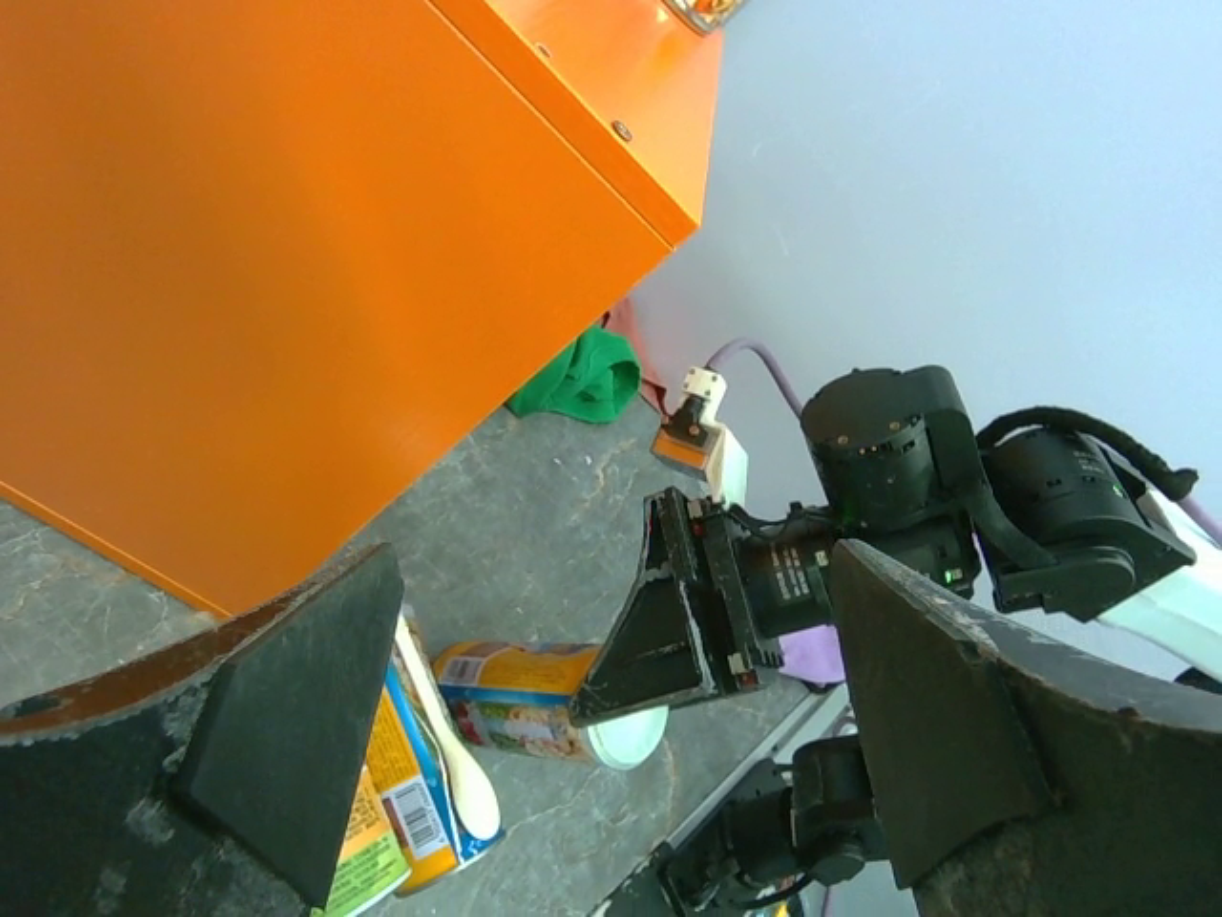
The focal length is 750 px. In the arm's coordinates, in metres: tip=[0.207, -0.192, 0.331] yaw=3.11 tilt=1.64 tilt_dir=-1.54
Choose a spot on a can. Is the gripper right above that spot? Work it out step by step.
Can: pixel (506, 692)
Going straight down, the gripper lands at: (96, 895)
Gap right in the picture ≈ 0.141 m
Gap up in the picture ≈ 0.111 m
Picture right, in the arm's axes = (cos(yaw), sin(yaw)) = (cos(3.11), sin(3.11)) = (-1.000, 0.032)
Picture up, in the arm's axes = (-sin(yaw), cos(yaw)) = (-0.032, -1.000)
Move = gap right · picture right + gap up · picture up = 0.141 · (-1.000, 0.032) + 0.111 · (-0.032, -1.000) = (-0.145, -0.106) m
Goal = tip + move = (0.207, -0.192) + (-0.145, -0.106) = (0.062, -0.298) m
Length of the move = √((-0.145)² + (-0.106)²) = 0.180 m
Lined up (within 0.02 m)? 0.180 ≥ 0.02, so no
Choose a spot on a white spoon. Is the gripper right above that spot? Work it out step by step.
White spoon: pixel (478, 807)
Going straight down, the gripper lands at: (96, 895)
Gap right in the picture ≈ 0.137 m
Gap up in the picture ≈ 0.049 m
Picture right, in the arm's axes = (cos(yaw), sin(yaw)) = (cos(3.11), sin(3.11)) = (-1.000, 0.032)
Picture up, in the arm's axes = (-sin(yaw), cos(yaw)) = (-0.032, -1.000)
Move = gap right · picture right + gap up · picture up = 0.137 · (-1.000, 0.032) + 0.049 · (-0.032, -1.000) = (-0.139, -0.045) m
Goal = tip + move = (0.207, -0.192) + (-0.139, -0.045) = (0.068, -0.237) m
Length of the move = √((-0.139)² + (-0.045)²) = 0.146 m
Lined up (within 0.02 m)? 0.146 ≥ 0.02, so no
